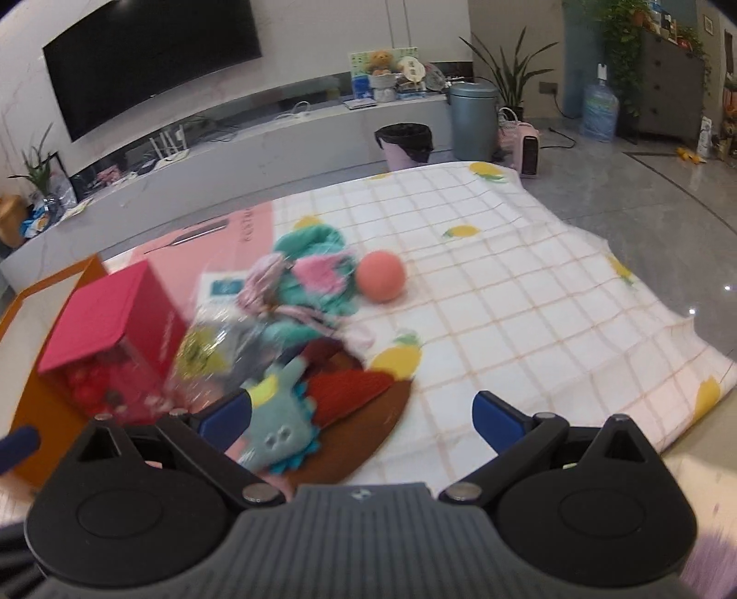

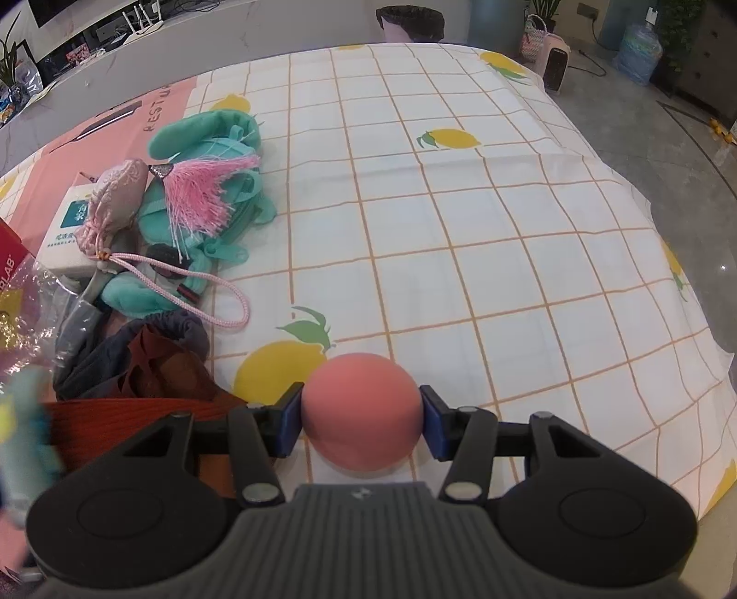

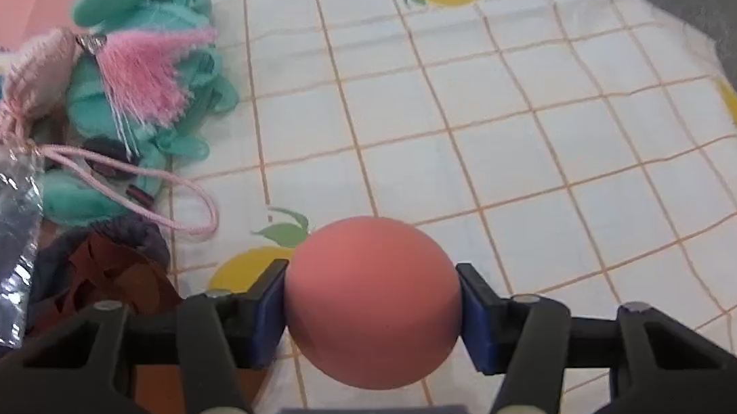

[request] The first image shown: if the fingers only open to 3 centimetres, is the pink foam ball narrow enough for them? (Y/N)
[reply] N
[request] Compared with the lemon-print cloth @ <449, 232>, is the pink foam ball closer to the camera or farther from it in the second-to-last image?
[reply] closer
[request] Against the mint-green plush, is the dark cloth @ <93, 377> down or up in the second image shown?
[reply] down
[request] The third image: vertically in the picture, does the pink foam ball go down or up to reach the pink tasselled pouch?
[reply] up
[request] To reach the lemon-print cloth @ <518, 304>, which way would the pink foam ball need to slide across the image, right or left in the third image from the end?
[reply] right
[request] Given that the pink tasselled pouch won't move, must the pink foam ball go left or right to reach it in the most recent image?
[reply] left
